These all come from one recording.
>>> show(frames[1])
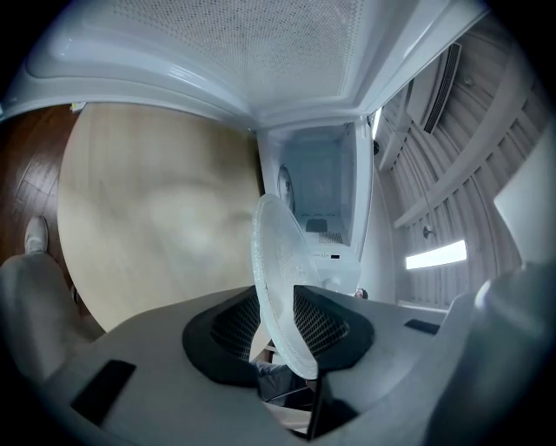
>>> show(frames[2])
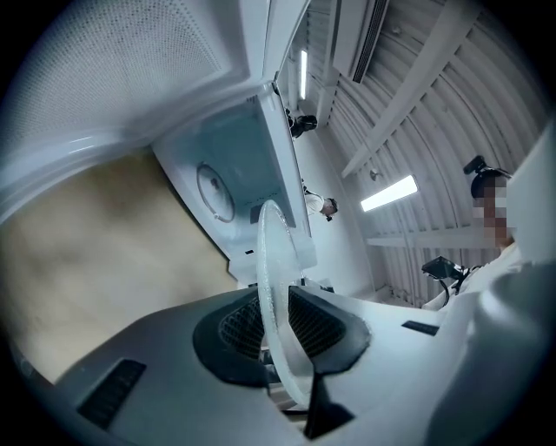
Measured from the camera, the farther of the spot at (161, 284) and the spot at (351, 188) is the spot at (351, 188).
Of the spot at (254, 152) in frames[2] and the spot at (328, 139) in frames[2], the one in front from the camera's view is the spot at (254, 152) in frames[2].
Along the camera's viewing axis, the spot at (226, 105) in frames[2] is 158 mm out.
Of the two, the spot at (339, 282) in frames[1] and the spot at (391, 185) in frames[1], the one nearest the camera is the spot at (339, 282) in frames[1].
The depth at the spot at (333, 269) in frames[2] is 2819 mm.
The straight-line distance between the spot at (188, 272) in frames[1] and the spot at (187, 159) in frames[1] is 141 mm.
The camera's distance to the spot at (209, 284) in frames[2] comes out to 267 mm.
